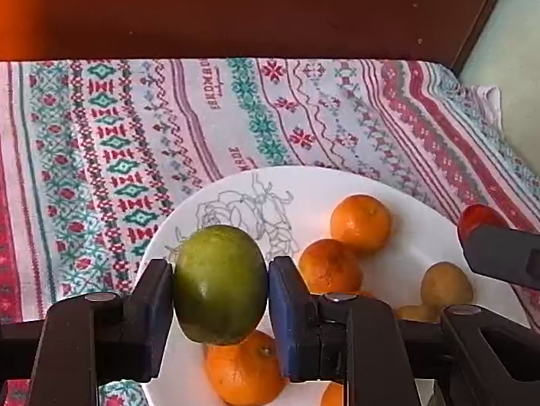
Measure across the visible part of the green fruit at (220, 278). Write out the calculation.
True size ~ 3.1 cm
Endpoints: (220, 225), (220, 344)
Size in the image = 344 - 225 = 119 px
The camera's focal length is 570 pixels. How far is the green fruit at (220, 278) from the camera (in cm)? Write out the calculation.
Depth = focal length * true size / size in the image = 570 * 3.1 / 119 = 14.8 cm
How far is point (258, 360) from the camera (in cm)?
20.1
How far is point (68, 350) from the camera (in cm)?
8.2
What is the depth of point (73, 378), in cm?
7.4
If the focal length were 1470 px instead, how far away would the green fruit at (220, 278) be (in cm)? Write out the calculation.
Depth = focal length * true size / size in the image = 1470 * 3.1 / 119 = 38.3 cm
